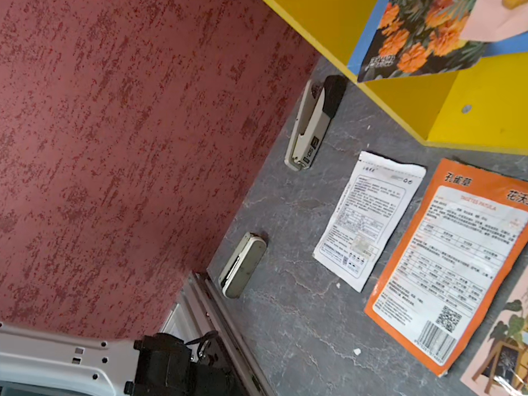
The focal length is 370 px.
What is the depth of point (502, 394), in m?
0.275
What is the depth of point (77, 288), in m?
0.725
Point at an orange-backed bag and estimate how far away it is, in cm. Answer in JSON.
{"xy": [481, 212], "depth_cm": 33.8}
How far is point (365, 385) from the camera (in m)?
0.371
